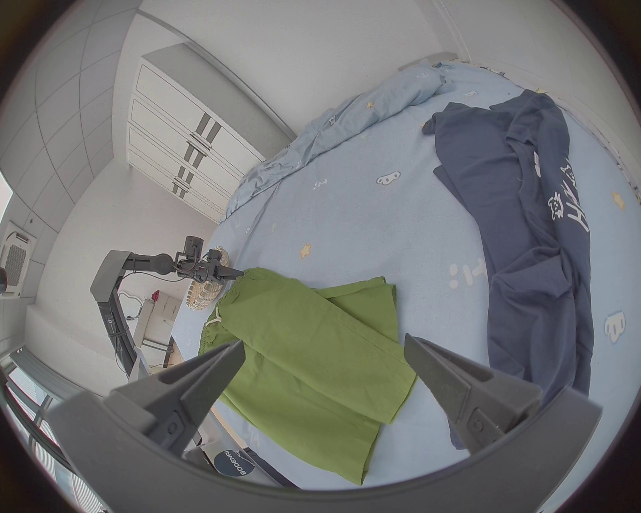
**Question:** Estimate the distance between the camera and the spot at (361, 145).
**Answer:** 47.0 cm

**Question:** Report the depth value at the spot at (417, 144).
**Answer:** 31.9 cm

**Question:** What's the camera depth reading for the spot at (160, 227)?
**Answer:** 195.2 cm

